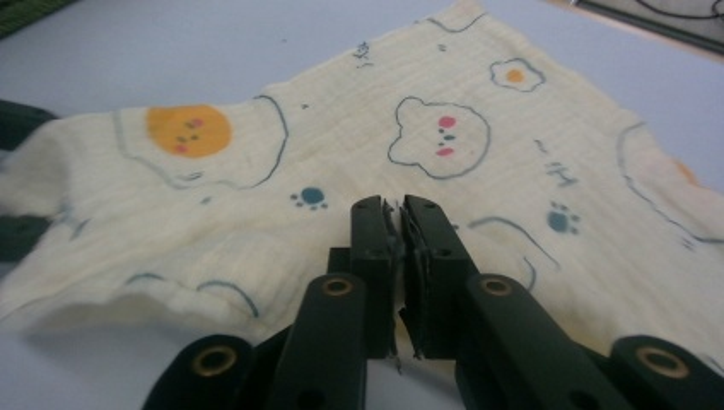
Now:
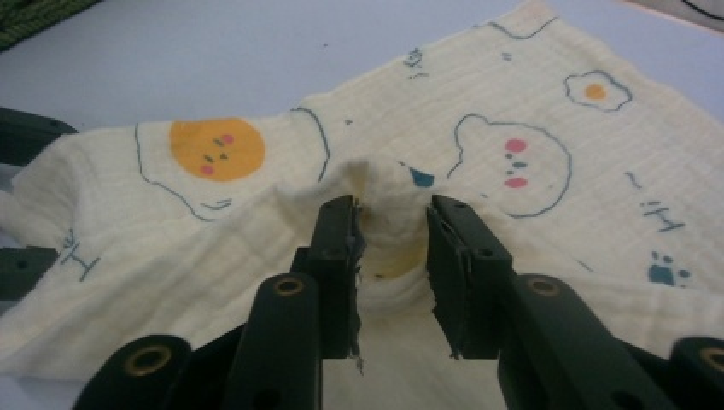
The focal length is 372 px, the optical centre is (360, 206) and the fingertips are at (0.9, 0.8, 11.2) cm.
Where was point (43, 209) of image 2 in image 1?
[35, 185]
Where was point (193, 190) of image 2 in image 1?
[168, 164]
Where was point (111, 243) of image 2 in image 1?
[99, 209]
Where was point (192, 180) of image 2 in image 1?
[167, 156]
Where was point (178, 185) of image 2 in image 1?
[155, 160]
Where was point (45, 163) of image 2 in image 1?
[34, 144]
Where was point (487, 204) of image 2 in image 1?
[421, 170]
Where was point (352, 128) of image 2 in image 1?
[307, 112]
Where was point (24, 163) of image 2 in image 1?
[12, 147]
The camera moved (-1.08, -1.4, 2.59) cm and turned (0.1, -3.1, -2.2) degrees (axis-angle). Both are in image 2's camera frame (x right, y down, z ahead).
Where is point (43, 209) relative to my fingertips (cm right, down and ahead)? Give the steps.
In image 1: (35, 185)
Lens distortion: small
Without the rotation = (35, 185) rotated by (-0.1, 3.1, 2.2) degrees = (70, 175)
Parallax in y = 175 − 209 = -34 px
Pixels from centre = 175 − 206 = -31 px
Depth = (focal length × move down − pixels from centre × move ahead) / parallax = (372 × (-1.4) − (-31) × 2.59) / (-34) = (-520.8 − (-80.29)) / (-34) = -440.51 / (-34) = 13.0 cm
Right of the camera = (x − centre x) × depth / focal length = (43 − 360) × 13.0 / 372 = -11.1 cm
Down from the camera = (y − centre y) × depth / focal length = (209 − 206) × 13.0 / 372 = 0.1 cm
Offset = (right, down, depth) − fingertips = (-11.1, 0.1, 13.0) − (0.9, 0.8, 11.2) = (-12.0, -0.7, 1.8) cm
Between the fingers? no
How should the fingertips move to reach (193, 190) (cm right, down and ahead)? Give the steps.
In image 1: (168, 164)
Lens distortion: small
Without the rotation = (168, 164) rotated by (-0.1, 3.1, 2.2) degrees = (195, 159)
Parallax in y = 159 − 190 = -31 px
Pixels from centre = 159 − 206 = -47 px
Depth = (focal length × move down − pixels from centre × move ahead) / parallax = (372 × (-1.4) − (-47) × 2.59) / (-31) = (-520.8 − (-121.73)) / (-31) = -399.07 / (-31) = 12.9 cm
Right of the camera = (x − centre x) × depth / focal length = (193 − 360) × 12.9 / 372 = -5.8 cm
Down from the camera = (y − centre y) × depth / focal length = (190 − 206) × 12.9 / 372 = -0.6 cm
Offset = (right, down, depth) − fingertips = (-5.8, -0.6, 12.9) − (0.9, 0.8, 11.2) = (-6.7, -1.4, 1.7) cm
Between the fingers? no
